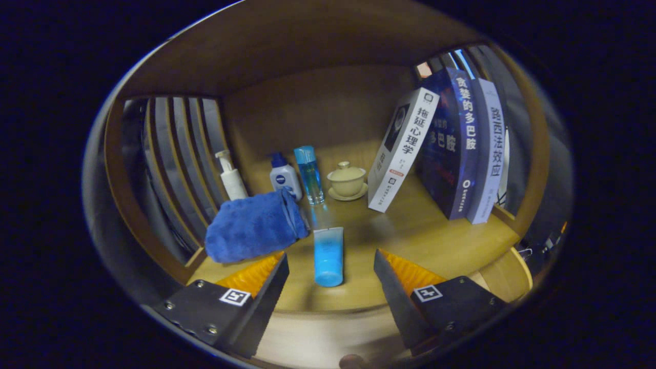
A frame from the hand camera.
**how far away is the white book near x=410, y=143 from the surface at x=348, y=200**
around 19.1 cm

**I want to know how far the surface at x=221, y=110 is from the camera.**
around 32.4 cm

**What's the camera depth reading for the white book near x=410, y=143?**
around 22.1 cm

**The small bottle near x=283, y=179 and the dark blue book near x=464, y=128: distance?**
around 35.7 cm

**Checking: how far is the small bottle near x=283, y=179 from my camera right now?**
around 36.5 cm

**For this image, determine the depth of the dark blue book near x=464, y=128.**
around 14.9 cm

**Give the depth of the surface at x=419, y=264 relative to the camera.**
around 16.7 cm

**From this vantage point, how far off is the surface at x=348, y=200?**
around 35.9 cm

